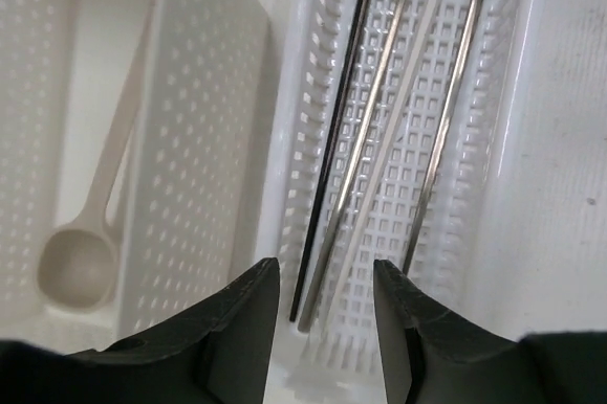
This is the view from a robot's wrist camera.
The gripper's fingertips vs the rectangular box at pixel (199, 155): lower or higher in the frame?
Lower
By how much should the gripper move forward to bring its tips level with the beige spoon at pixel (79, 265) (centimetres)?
~4.3 centimeters
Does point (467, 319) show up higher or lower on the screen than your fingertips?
Lower
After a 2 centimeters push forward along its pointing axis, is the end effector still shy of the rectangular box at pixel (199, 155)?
Yes
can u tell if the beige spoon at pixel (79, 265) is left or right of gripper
Left
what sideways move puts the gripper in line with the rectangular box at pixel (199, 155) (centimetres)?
5.2 centimeters to the left
